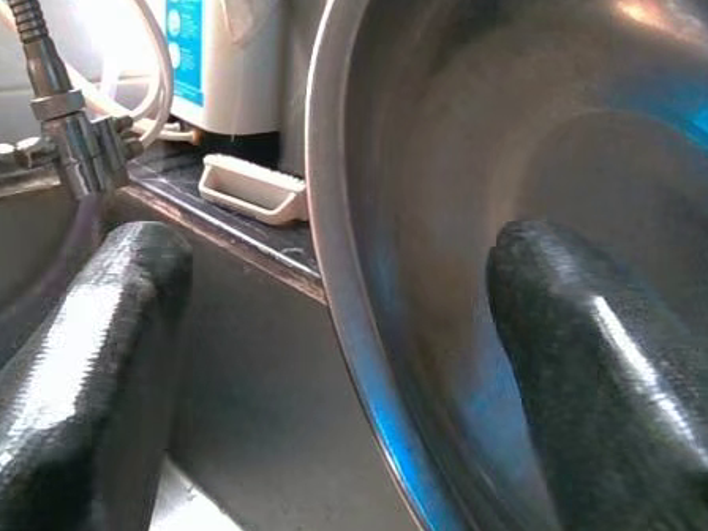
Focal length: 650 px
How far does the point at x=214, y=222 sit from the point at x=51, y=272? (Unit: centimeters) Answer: 16.0 cm
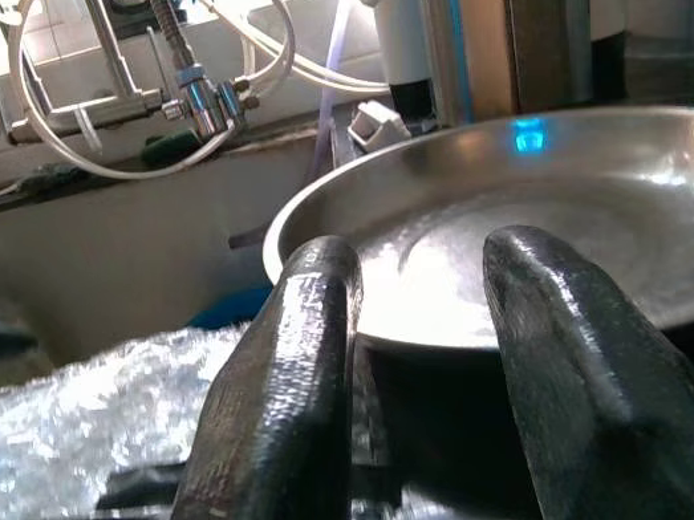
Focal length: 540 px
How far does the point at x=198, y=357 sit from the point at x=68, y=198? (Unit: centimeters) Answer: 47.2 cm
